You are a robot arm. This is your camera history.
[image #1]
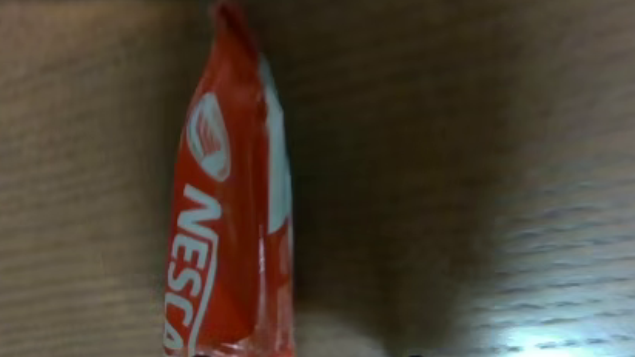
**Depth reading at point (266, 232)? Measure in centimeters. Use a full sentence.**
Point (266, 232) is at a depth of 9 centimeters.

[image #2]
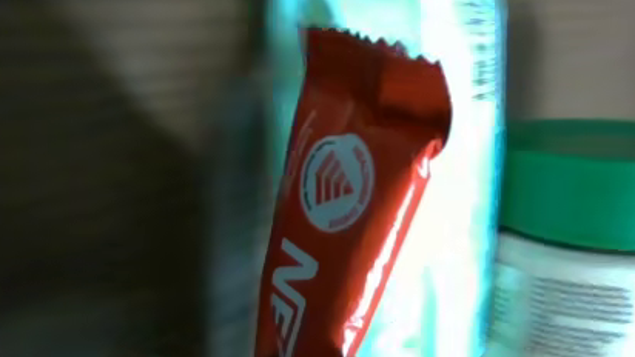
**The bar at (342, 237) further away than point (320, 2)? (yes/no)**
No

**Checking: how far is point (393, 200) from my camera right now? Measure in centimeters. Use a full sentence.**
Point (393, 200) is at a depth of 7 centimeters.

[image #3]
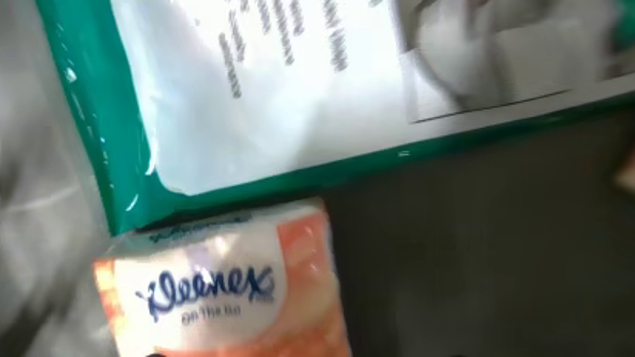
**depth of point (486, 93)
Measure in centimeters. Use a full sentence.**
Relative to the camera, point (486, 93) sits at a depth of 12 centimeters.

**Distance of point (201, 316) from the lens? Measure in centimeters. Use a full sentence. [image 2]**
Point (201, 316) is at a depth of 10 centimeters.

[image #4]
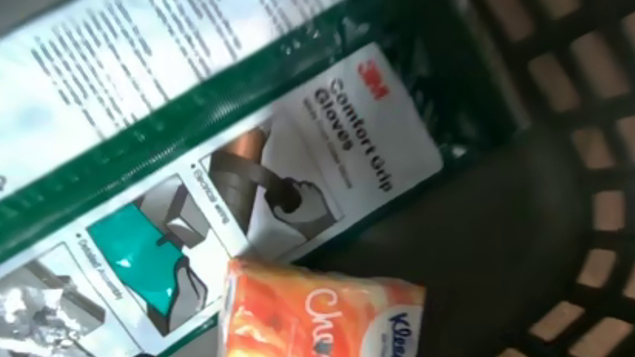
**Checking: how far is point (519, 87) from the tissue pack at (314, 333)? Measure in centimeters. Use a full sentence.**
Measured in 3D, the distance from point (519, 87) to the tissue pack at (314, 333) is 14 centimeters.

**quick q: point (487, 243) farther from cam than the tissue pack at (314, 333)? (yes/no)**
Yes

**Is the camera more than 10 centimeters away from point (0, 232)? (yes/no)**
Yes

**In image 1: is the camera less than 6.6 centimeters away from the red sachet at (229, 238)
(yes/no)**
No

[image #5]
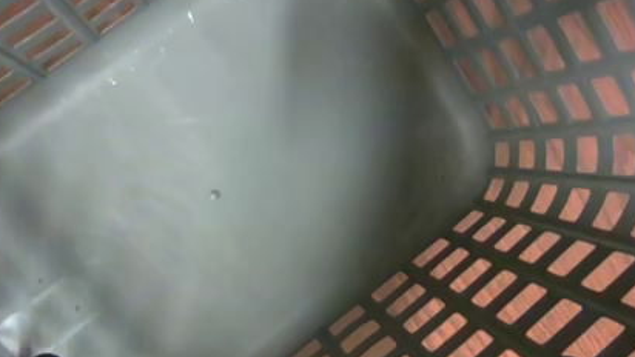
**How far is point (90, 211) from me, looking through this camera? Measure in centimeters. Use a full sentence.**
The range from the camera to point (90, 211) is 29 centimeters.

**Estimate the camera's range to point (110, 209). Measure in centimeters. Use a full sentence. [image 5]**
The distance from the camera to point (110, 209) is 29 centimeters.

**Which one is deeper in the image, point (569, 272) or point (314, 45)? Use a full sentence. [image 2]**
Comparing point (569, 272) and point (314, 45), the more distant object is point (569, 272).

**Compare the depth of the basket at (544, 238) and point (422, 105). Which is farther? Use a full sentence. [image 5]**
Given the basket at (544, 238) and point (422, 105), the farther one from the lens is point (422, 105).

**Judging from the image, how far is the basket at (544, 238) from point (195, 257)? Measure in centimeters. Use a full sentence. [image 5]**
The estimated distance from point (195, 257) to the basket at (544, 238) is 20 centimeters.

